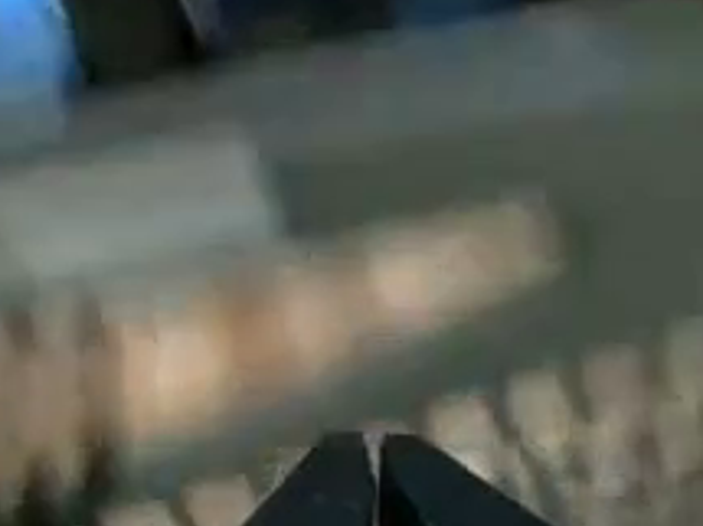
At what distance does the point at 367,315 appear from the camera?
14.10 inches

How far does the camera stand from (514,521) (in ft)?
0.27

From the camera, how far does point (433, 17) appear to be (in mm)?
446

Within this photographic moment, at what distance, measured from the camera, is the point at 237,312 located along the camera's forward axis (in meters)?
0.36

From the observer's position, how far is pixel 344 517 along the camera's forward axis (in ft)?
0.27

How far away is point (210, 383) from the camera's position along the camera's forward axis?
343 millimetres

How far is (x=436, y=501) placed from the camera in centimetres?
8.7
